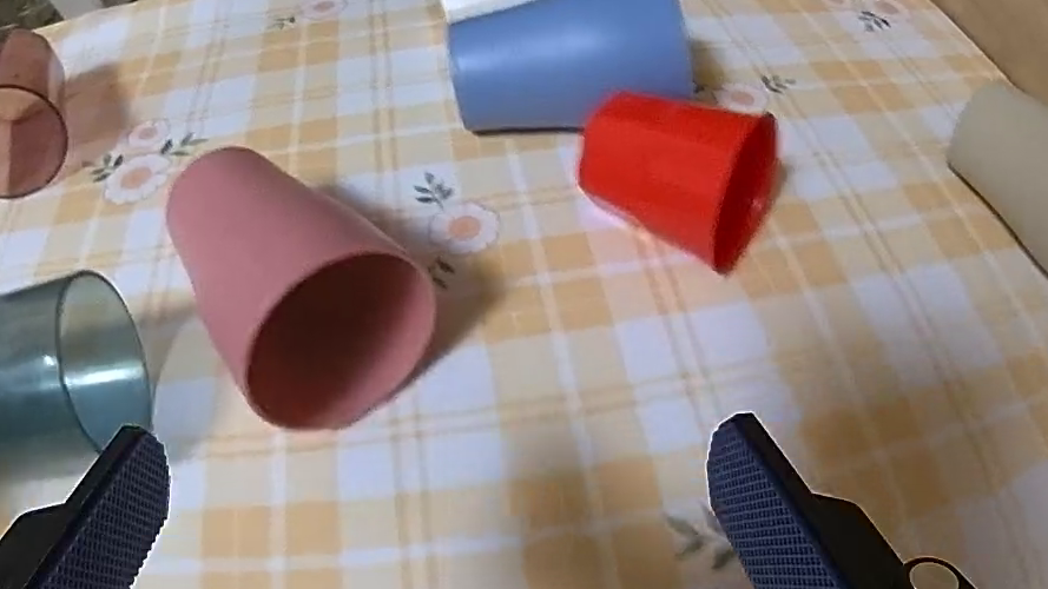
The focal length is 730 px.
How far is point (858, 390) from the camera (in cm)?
23.2
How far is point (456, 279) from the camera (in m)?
0.291
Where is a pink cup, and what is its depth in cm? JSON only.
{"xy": [315, 308], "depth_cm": 27.2}
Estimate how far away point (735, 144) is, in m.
0.239
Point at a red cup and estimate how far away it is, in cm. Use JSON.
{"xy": [689, 170], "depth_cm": 24.9}
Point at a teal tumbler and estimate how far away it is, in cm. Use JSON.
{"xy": [7, 388], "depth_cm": 20.6}
